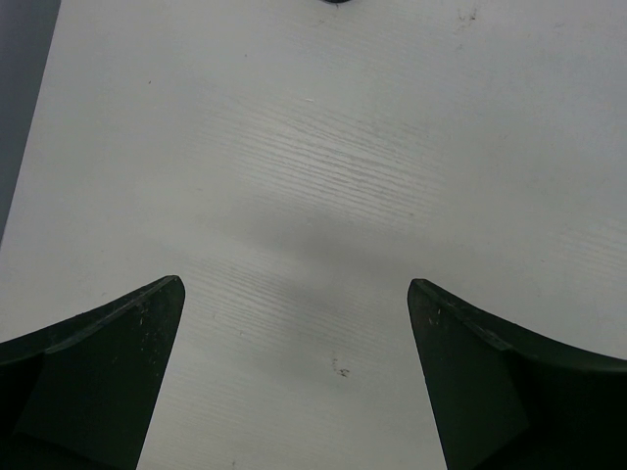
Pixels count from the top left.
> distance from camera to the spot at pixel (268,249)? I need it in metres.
Around 0.28 m
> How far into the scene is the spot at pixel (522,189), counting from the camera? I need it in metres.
Around 0.27 m
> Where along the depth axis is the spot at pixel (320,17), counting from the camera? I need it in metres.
Around 0.27 m
